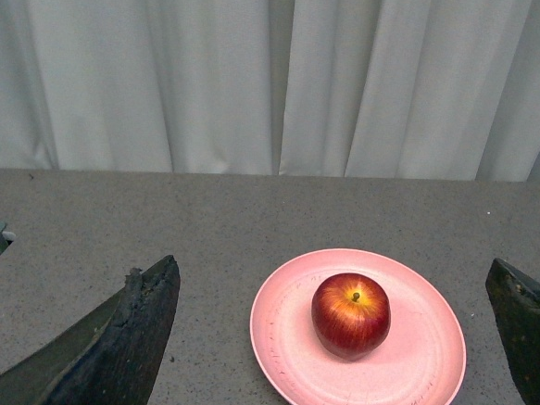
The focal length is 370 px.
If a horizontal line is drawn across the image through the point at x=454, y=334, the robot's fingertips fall above it.
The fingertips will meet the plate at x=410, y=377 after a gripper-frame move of 10.4 cm right, 26.7 cm down and 15.0 cm forward.
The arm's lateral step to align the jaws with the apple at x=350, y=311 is 4.2 cm right.
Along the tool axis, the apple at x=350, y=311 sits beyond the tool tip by 17.4 cm.
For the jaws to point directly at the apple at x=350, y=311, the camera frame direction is down.
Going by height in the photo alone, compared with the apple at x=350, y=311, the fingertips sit higher.
